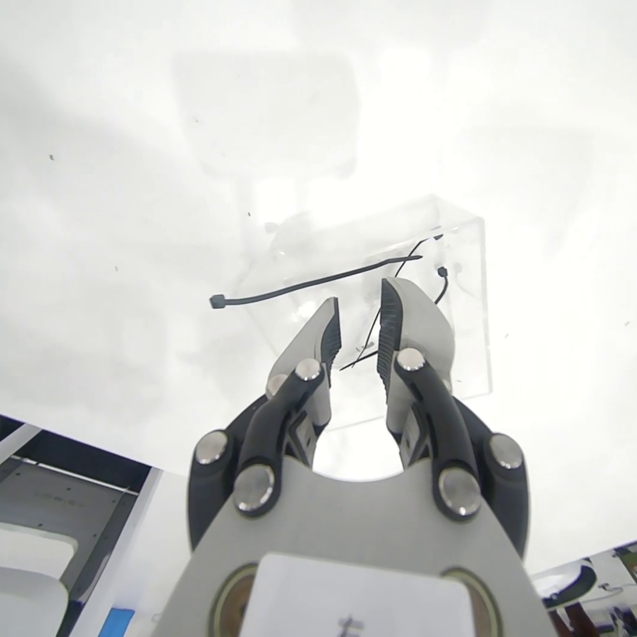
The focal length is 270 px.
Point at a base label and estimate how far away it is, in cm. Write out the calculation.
Pixel: (360, 593)
Endpoints: (250, 595), (469, 595)
Size in the image = 469 − 250 = 219 px
True size ≈ 3.8 cm
Depth = focal length × true size ÷ size in the image = 270 × 3.8 ÷ 219 = 4.7 cm
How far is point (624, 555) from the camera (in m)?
2.087
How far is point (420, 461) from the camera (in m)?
0.065
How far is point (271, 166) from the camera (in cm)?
11.7
